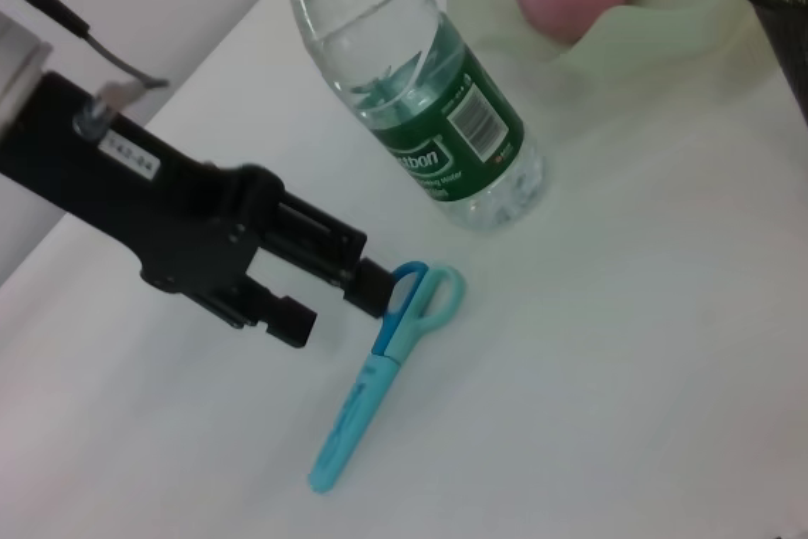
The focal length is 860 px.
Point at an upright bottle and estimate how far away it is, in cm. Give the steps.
Position in the image: (421, 95)
Endpoints: (357, 117), (461, 38)
Size in pixels = √((461 − 357)² + (117 − 38)²) = 131 px
Actual size ≈ 5.6 cm
Depth = focal length × actual size ÷ size in pixels = 860 × 5.6 ÷ 131 = 36.8 cm
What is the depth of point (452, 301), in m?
0.408
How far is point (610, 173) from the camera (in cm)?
40.3
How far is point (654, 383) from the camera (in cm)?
32.2
